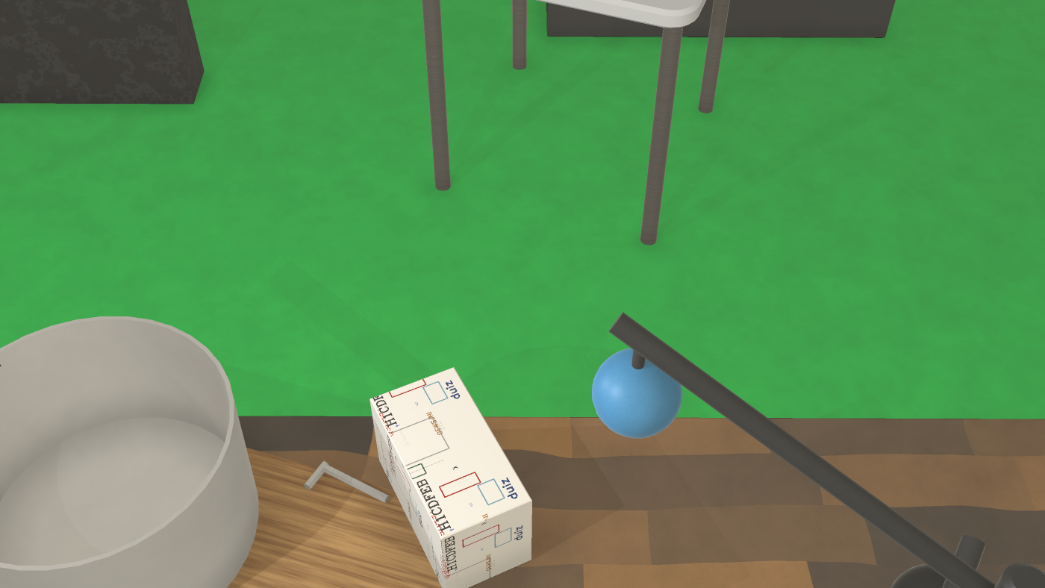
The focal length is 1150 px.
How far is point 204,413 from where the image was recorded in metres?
0.859

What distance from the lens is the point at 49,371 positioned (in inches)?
32.41

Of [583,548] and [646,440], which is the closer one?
[583,548]

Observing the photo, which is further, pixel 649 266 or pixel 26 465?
pixel 649 266

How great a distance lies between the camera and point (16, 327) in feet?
5.939

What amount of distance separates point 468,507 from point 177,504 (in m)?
0.233

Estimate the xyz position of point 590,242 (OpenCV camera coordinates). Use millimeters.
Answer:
(116, -87, 1943)

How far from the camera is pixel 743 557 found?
81.0 centimetres

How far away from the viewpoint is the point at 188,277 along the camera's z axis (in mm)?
1886

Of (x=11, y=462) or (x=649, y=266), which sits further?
(x=649, y=266)

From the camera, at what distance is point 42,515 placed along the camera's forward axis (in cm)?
82.7

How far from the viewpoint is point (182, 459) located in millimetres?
860

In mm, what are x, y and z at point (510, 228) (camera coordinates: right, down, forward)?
(-20, -112, 1966)

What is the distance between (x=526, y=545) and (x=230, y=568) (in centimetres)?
20.3

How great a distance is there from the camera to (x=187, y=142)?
211.9 cm

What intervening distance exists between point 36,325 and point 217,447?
1090mm

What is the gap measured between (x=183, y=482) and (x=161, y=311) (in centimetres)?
104.7
